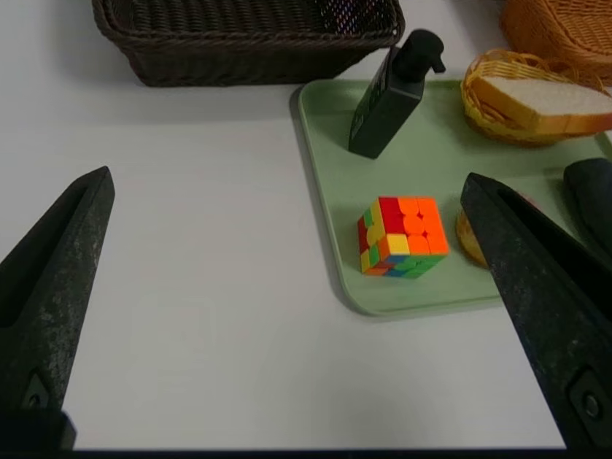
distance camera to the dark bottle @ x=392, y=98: 41.8 centimetres
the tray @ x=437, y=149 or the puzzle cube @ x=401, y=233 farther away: the tray
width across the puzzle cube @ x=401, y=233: 7.4 centimetres
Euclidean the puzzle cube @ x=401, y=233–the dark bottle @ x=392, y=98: 12.1 centimetres
